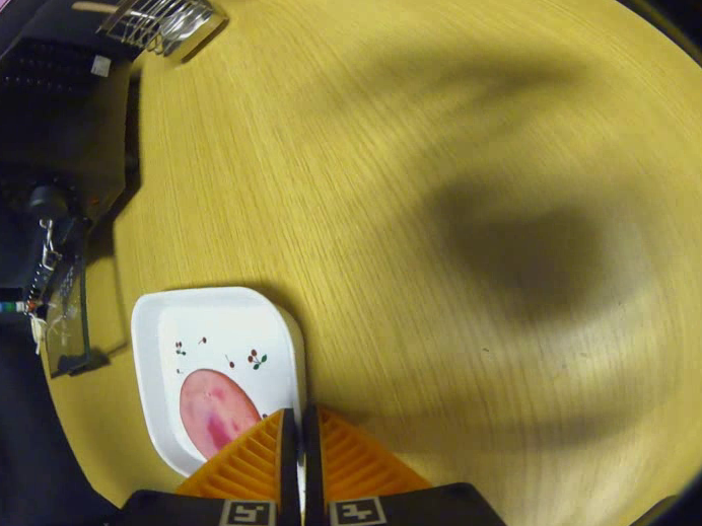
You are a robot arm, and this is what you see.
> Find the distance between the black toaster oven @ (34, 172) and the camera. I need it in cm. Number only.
15.2
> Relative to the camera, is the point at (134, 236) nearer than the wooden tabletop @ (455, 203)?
nope
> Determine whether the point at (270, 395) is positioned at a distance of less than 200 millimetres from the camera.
yep
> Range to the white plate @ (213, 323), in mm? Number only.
184
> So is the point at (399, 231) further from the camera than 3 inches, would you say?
yep
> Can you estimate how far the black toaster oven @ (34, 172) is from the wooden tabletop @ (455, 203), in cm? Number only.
27.8
